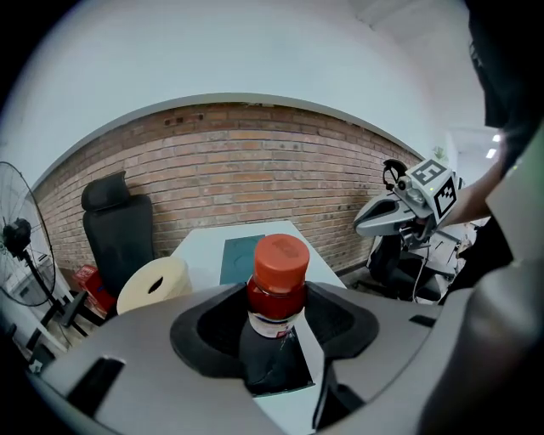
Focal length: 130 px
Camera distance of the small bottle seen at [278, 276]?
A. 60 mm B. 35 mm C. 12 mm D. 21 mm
A
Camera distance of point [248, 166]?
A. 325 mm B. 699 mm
B
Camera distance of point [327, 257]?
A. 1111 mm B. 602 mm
A
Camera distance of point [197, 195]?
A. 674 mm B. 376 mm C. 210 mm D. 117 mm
A
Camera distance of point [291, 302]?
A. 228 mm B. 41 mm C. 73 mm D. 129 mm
C
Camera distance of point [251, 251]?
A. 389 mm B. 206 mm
A
